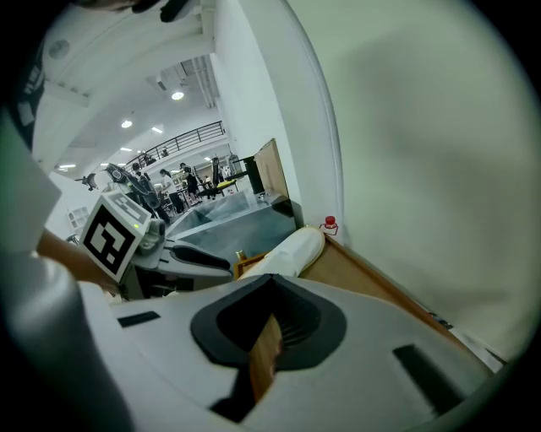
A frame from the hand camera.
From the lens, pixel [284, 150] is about 39.0 cm away.
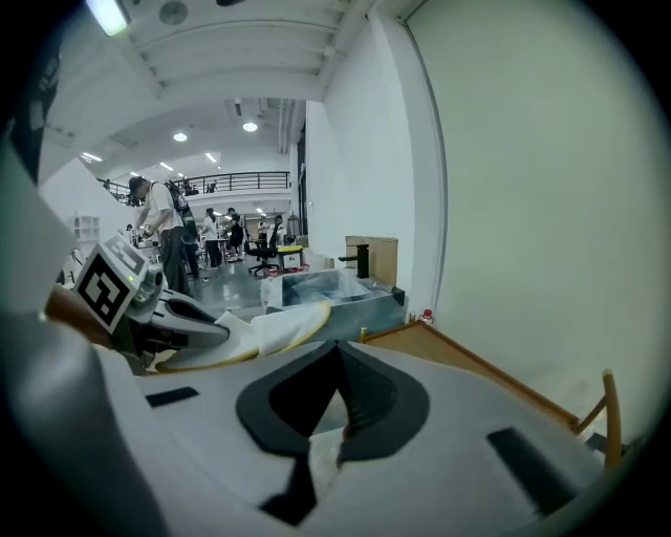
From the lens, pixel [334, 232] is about 152.4 cm away.
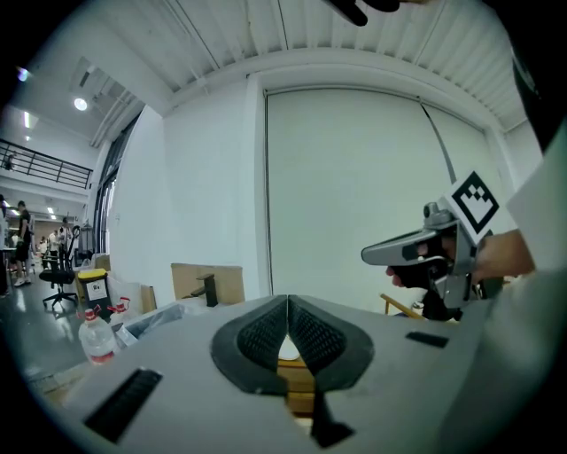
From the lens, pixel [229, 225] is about 76.6 cm away.
